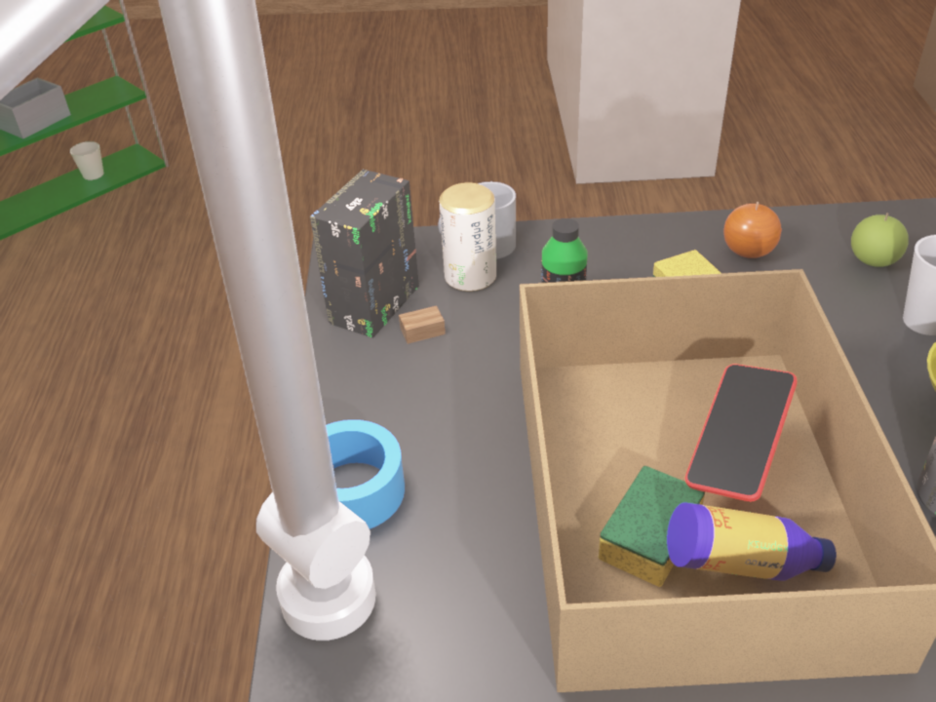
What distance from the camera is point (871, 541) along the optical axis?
0.87 meters

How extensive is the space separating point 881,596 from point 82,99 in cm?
243.1

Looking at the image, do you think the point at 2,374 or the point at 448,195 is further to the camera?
the point at 2,374

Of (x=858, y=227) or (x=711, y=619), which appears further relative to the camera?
(x=858, y=227)

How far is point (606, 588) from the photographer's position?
2.873 feet

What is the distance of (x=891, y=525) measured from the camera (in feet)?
2.72

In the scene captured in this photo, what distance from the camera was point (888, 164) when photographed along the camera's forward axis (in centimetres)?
259.4

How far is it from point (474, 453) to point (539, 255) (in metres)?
0.36

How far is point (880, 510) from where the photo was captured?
2.785 feet

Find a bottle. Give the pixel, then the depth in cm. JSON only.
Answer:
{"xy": [744, 543], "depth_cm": 82.3}

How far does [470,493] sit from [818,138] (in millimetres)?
2126

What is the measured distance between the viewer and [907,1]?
338.6 cm

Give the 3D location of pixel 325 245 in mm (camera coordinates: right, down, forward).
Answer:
(-161, -119, 1091)

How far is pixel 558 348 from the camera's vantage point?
108.1 cm

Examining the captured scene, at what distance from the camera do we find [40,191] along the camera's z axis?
103.81 inches

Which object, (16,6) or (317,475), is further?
(317,475)

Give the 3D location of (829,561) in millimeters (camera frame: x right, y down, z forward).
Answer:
(320, 186, 858)

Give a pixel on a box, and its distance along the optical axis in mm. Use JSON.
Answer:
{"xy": [367, 252], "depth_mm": 1081}

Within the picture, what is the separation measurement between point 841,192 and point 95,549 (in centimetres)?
195.9
